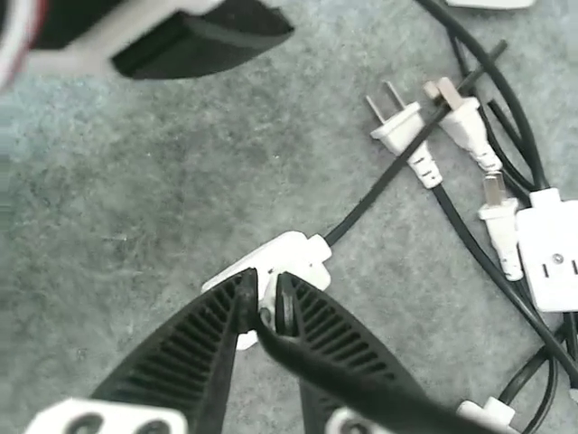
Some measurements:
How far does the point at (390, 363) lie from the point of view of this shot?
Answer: Approximately 0.090 m.
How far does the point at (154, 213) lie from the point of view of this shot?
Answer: Approximately 0.170 m.
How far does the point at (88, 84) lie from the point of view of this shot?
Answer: Approximately 0.163 m.
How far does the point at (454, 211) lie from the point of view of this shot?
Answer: Approximately 0.197 m.
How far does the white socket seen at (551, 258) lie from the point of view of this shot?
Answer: Approximately 0.189 m.
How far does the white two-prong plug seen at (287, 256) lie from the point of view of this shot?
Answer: Approximately 0.174 m.
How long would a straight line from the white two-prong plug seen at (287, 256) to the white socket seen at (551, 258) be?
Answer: Approximately 0.122 m.
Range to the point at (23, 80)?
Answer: Approximately 0.157 m.
